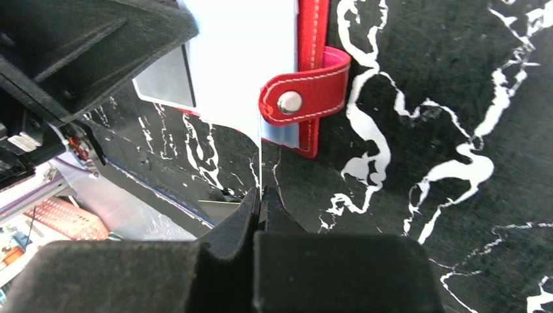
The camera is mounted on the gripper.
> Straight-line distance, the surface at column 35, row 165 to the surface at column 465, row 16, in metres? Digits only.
0.526
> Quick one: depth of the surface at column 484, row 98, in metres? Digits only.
0.101
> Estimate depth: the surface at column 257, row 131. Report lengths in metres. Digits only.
0.176
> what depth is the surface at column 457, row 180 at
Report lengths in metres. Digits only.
0.124
